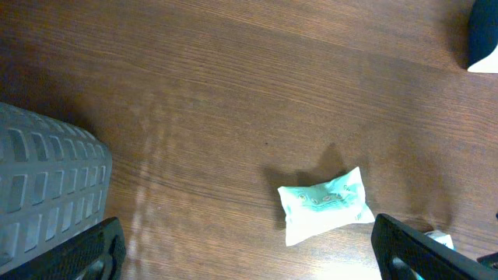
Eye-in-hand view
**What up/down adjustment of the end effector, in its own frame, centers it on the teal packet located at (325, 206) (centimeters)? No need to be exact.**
down: 16 centimeters

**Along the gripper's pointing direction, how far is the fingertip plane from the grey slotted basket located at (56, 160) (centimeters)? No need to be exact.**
about 12 centimeters

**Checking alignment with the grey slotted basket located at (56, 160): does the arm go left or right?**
left

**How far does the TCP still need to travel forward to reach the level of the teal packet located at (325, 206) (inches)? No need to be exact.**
about 8 inches

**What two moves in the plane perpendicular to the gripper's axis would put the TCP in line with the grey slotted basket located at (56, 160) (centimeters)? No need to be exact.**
left: 17 centimeters, down: 4 centimeters

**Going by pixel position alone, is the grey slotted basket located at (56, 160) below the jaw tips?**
no

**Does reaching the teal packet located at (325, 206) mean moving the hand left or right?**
right

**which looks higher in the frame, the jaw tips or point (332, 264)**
the jaw tips

